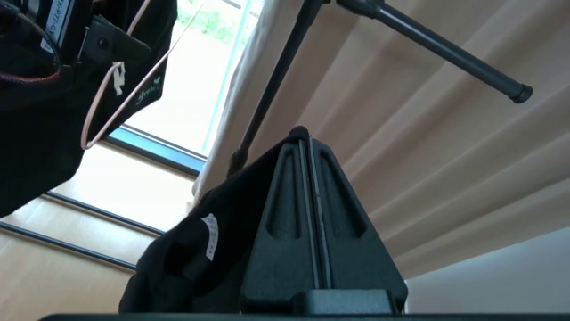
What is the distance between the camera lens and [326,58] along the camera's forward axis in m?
0.617

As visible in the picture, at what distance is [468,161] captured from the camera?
735 millimetres

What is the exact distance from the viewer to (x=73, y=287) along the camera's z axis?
0.948 meters

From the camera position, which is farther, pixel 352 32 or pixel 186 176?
pixel 186 176

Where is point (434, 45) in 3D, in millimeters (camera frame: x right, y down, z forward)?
(186, -139, 352)

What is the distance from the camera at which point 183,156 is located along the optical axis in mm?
1349

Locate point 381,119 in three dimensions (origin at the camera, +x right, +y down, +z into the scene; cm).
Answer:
(24.3, -9.6, 71.2)

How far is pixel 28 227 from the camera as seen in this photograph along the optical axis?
977 millimetres

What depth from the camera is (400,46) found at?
56.6 centimetres

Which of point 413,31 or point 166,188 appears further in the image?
point 166,188

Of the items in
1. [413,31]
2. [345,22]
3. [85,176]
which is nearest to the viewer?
[413,31]

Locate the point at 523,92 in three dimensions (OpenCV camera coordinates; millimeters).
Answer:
(311, -86, 369)

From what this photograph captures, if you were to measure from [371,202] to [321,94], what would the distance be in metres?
0.451

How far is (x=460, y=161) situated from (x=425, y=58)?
1.058 ft

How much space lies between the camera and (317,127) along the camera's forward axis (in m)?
0.782

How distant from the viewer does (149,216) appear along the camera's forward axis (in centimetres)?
116.1

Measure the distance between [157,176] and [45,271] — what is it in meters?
0.497

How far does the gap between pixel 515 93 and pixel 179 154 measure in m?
1.255

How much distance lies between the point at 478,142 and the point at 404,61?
0.286 metres

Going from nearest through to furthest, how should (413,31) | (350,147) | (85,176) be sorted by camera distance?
(413,31) < (350,147) < (85,176)

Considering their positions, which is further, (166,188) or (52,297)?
(166,188)

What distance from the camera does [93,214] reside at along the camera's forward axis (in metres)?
1.081

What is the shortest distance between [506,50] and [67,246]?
4.421 feet
